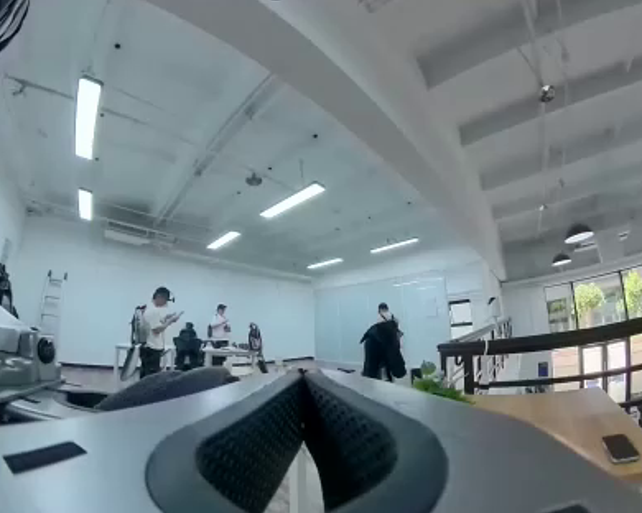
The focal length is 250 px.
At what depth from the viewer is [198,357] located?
11.773ft

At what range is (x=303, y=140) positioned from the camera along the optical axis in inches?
120.25

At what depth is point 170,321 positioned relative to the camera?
8.671 ft

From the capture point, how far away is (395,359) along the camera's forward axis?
2.56 m

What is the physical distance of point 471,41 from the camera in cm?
170.0

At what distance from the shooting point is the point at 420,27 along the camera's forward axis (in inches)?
64.43

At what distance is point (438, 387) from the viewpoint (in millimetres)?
698

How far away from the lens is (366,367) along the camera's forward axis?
2.53m

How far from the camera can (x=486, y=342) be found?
1178 mm

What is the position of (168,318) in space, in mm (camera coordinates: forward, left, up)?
(2654, 1830, -765)

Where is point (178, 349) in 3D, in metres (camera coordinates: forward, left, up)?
(3.598, 2.325, -1.560)

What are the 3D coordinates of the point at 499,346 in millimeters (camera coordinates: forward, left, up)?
(1126, -941, -474)
